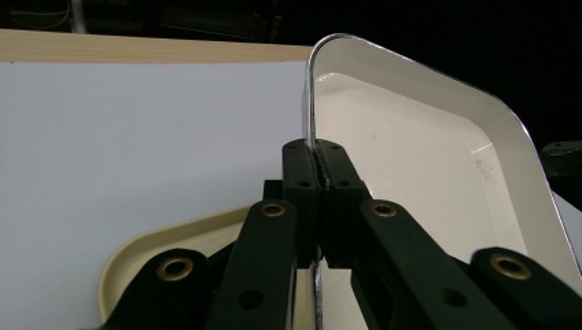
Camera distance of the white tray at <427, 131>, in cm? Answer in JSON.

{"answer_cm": 17.9}

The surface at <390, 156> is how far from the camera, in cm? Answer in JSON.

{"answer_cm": 16.1}

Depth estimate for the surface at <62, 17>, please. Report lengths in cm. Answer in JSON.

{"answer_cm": 132.9}

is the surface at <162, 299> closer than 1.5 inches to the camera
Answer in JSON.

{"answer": false}

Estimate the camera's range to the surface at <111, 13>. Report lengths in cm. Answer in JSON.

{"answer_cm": 143.5}

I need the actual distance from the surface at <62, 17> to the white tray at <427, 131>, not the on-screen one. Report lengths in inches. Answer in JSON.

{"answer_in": 67.8}

